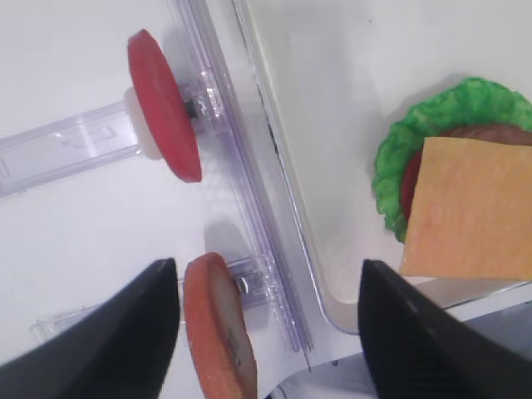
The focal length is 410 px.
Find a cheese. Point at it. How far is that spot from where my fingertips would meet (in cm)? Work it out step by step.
Where the fingertips would meet: pixel (270, 275), depth ≈ 12.1 cm
Cheese: pixel (470, 224), depth ≈ 24.7 cm
Forward = object depth - fingertip depth = 24.7 - 12.1 = 12.6 cm
Right of the fingertips ≈ 12.1 cm
Down from the fingertips ≈ -0.2 cm
Distance = sqrt(forward^2 + right^2 + down^2) = sqrt(12.6^2 + 12.1^2 + (-0.2)^2) = 17.5 cm
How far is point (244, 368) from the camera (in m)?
0.227
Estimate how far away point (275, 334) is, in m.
0.310
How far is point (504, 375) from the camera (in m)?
0.064
